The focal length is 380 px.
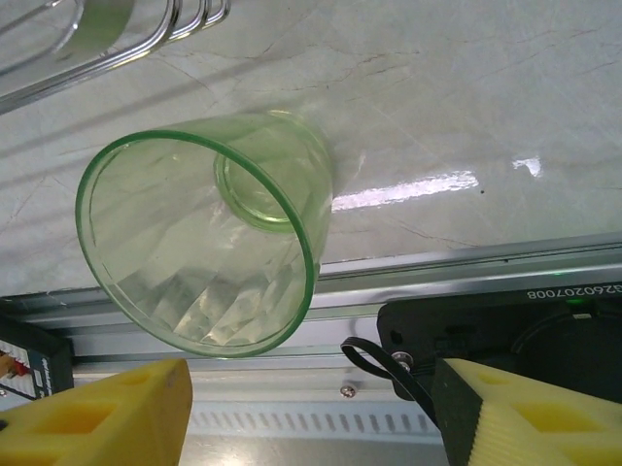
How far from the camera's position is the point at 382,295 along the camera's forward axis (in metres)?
0.220

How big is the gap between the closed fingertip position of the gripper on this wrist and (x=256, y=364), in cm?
18.9

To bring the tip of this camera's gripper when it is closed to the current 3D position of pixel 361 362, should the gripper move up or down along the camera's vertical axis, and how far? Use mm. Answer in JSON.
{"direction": "down", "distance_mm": 43}

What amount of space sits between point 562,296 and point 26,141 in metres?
0.313

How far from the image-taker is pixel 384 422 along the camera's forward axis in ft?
0.870

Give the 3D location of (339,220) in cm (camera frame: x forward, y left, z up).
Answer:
(20.4, -1.8, 0.7)

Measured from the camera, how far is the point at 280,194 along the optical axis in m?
0.104

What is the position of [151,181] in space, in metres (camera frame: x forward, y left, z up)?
(0.152, 0.062, 0.021)

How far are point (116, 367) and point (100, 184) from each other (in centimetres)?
24.6

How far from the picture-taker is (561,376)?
0.159 m

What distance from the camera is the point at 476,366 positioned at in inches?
3.27

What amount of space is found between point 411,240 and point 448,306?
0.140 feet

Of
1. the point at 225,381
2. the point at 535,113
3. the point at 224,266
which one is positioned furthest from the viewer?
the point at 225,381

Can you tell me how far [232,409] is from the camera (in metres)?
0.300

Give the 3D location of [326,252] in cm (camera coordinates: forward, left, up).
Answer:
(21.5, -1.1, -1.0)

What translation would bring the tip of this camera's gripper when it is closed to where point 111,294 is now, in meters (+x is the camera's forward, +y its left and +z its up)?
(0.045, 0.072, 0.013)

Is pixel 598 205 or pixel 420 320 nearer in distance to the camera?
pixel 598 205

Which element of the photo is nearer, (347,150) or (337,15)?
(337,15)

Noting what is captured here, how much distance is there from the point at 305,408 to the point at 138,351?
0.448ft

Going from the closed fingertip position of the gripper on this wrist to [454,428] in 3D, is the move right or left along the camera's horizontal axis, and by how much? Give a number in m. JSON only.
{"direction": "right", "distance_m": 0.030}

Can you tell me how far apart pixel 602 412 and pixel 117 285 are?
142 mm

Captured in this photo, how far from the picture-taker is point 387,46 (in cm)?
16.1

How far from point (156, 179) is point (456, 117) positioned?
0.131 m

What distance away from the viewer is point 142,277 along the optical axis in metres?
0.150

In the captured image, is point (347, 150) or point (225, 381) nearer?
point (347, 150)

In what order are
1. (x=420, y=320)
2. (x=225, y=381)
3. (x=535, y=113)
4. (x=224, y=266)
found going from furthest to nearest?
(x=225, y=381) → (x=420, y=320) → (x=224, y=266) → (x=535, y=113)

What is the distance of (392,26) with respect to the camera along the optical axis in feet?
0.516
